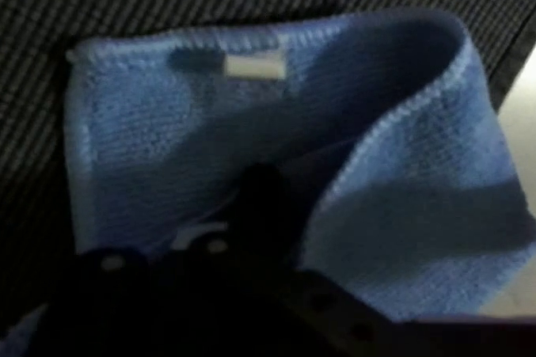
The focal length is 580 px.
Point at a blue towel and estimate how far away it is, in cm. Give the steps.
Location: (393, 247)
Edges: (72, 195), (509, 154)
Size in pixels = sqrt((509 - 72)**2 + (195 - 154)**2) = 439 px
Actual size ~ 11.0 cm
Distance from the camera = focal length * actual size / size in pixels = 580 * 11.0 / 439 = 14.5 cm
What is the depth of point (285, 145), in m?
0.154
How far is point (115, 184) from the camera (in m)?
0.142
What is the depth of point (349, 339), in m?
0.082
